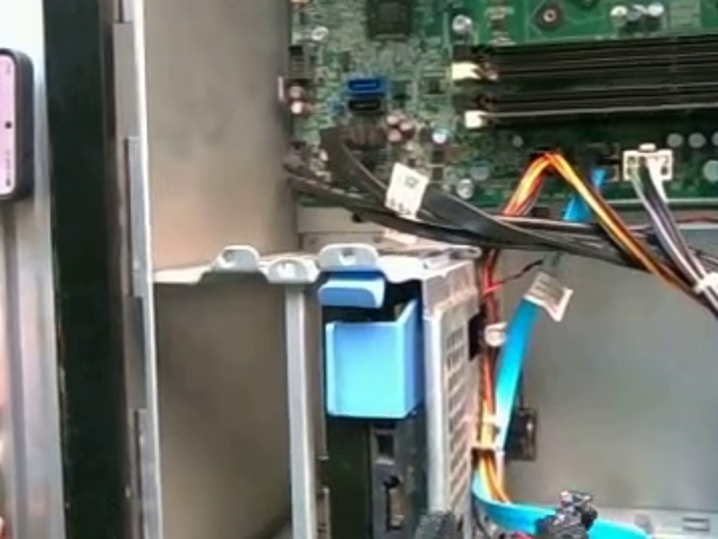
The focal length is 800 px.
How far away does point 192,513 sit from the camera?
11.52 inches

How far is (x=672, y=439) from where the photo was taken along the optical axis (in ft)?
1.15

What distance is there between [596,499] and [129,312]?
235mm

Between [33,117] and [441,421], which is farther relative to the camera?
[33,117]

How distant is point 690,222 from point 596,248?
0.216 ft

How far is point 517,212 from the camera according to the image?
0.987 ft

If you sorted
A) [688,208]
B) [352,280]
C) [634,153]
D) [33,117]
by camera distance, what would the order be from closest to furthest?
[352,280] → [634,153] → [688,208] → [33,117]

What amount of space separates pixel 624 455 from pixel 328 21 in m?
0.24

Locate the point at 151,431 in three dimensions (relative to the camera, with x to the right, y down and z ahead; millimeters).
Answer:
(-58, 46, 235)

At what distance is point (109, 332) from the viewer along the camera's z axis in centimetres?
22.8

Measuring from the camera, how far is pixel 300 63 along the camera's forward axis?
365mm

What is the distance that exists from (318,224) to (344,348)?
0.17 metres

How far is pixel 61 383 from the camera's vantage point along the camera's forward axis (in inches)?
9.22

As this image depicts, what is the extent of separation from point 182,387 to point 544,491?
177 millimetres

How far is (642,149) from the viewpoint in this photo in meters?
0.30

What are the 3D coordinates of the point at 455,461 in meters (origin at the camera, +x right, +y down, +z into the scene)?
(0.031, 0.061, 0.253)

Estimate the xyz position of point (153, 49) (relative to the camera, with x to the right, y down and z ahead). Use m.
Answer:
(-0.069, -0.075, 0.275)

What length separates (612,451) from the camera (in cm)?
35.8

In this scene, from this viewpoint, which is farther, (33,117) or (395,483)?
(33,117)

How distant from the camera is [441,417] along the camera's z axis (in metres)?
0.23

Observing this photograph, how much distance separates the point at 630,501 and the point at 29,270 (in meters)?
0.33

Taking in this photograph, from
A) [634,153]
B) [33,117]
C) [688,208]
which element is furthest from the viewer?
[33,117]

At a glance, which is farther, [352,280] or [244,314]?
[244,314]
